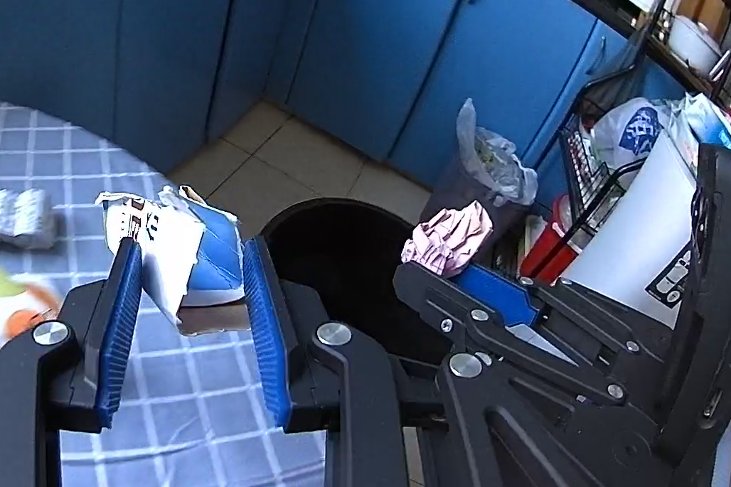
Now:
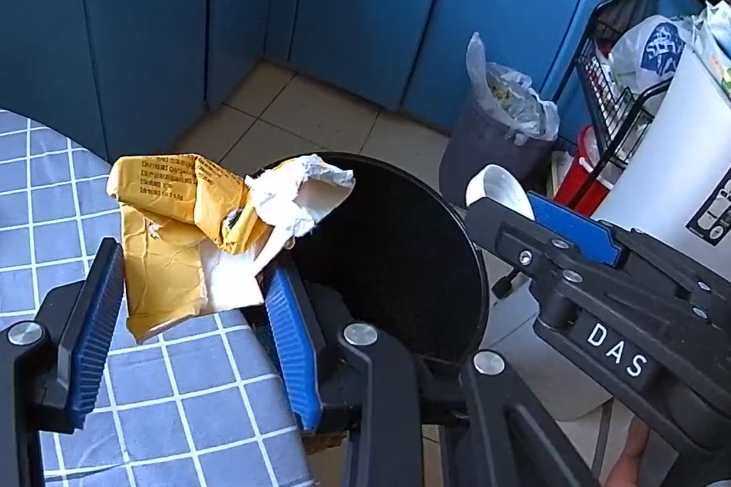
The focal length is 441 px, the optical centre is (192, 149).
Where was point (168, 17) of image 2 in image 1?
[188, 50]
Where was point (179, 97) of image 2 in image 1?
[183, 127]
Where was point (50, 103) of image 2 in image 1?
[72, 118]
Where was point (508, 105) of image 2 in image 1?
[491, 168]
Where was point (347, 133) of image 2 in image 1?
[334, 178]
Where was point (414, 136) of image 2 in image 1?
[397, 188]
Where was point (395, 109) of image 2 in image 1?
[381, 161]
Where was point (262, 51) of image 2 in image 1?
[262, 91]
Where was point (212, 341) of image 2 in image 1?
hidden
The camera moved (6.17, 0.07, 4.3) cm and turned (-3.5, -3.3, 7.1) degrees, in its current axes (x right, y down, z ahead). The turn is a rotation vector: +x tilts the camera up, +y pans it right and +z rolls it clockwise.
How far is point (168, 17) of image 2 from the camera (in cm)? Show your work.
In image 1: (188, 50)
Lens distortion: small
Without the rotation = (188, 50) rotated by (3.5, 3.3, -7.1) degrees = (199, 21)
Parallax in x = 199 - 168 = 31 px
Pixels from centre = 199 - 192 = 7 px
Depth = (focal length * move right - pixels from centre * move ahead) / parallax = (441 * 6.17 - 7 * 4.3) / 31 = (2720.97 - 30.1) / 31 = 2690.87 / 31 = 86.8 cm
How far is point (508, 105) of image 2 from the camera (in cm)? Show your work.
In image 1: (491, 168)
Lens distortion: too large to triangulate
Depth ≈ 81.4 cm
